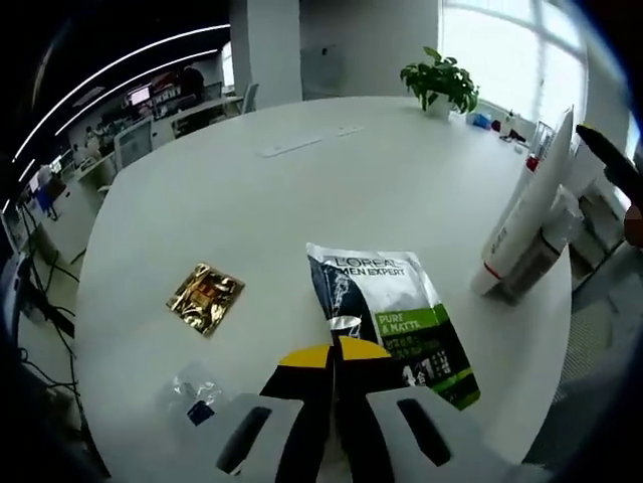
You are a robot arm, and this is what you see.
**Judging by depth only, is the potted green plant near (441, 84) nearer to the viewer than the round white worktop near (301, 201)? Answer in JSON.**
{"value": false}

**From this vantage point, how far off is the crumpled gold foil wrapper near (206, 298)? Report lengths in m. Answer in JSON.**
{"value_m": 0.17}

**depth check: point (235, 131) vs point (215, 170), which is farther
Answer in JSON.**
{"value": "point (235, 131)"}

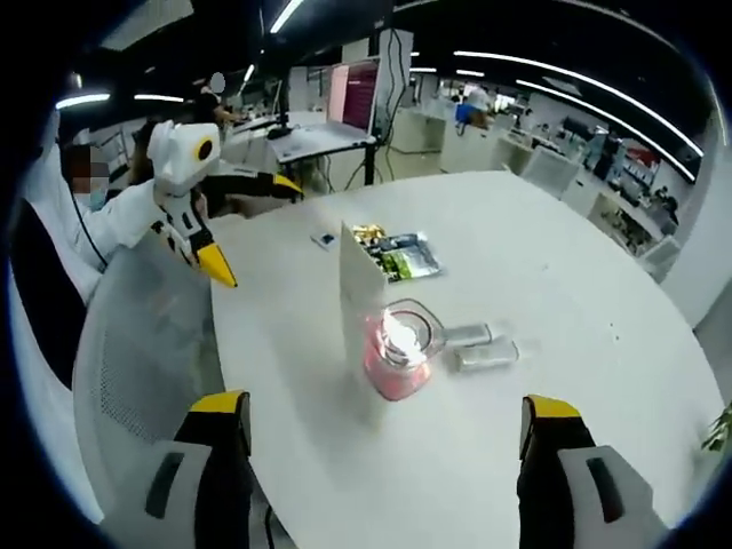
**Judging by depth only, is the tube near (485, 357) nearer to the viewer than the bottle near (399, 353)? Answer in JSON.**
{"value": false}

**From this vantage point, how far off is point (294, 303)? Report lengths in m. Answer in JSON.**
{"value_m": 0.34}

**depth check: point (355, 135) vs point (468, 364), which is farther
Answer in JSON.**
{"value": "point (355, 135)"}

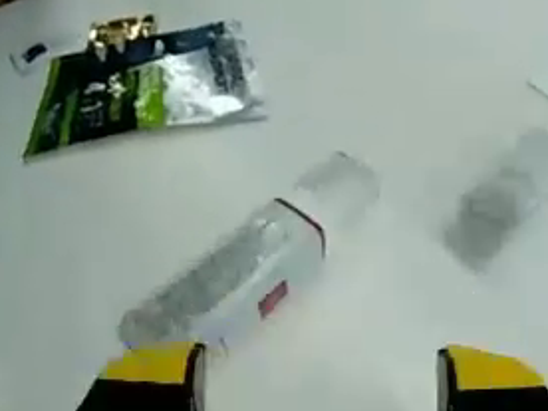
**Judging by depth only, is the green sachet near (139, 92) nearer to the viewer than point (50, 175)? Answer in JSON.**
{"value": false}

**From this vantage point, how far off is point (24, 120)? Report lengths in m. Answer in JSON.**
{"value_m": 0.25}

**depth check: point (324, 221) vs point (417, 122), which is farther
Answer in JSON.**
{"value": "point (417, 122)"}

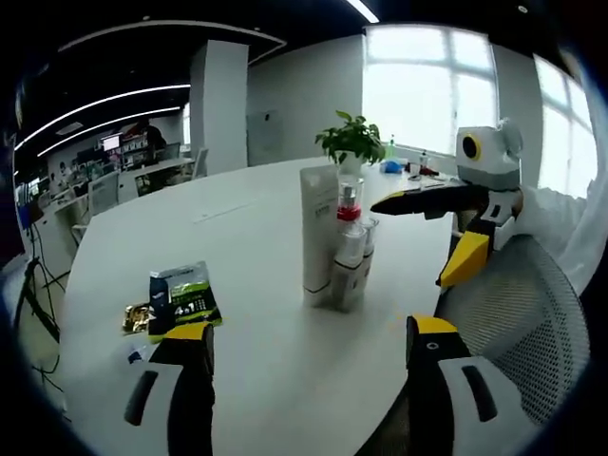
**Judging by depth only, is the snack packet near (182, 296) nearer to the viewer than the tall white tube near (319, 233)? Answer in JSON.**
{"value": false}

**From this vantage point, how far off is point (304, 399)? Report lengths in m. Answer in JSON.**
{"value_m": 0.15}

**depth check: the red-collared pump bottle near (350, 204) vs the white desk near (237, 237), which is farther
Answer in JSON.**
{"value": "white desk"}

